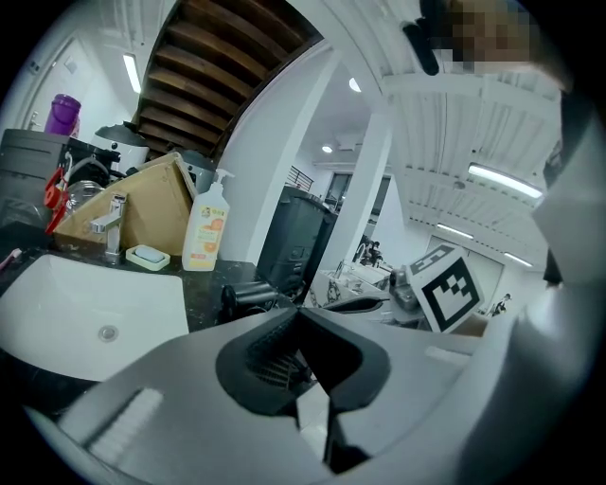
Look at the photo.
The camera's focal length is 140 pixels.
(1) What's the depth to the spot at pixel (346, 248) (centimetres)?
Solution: 132.2 cm, roughly.
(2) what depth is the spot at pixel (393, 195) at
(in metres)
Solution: 4.979 m or so.
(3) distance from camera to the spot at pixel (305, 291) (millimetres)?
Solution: Depth: 1561 mm.
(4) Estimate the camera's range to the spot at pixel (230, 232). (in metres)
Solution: 1.080 m, roughly.
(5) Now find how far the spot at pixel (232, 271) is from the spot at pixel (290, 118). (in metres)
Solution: Estimated: 0.998 m.
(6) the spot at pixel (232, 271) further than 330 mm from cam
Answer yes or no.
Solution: yes
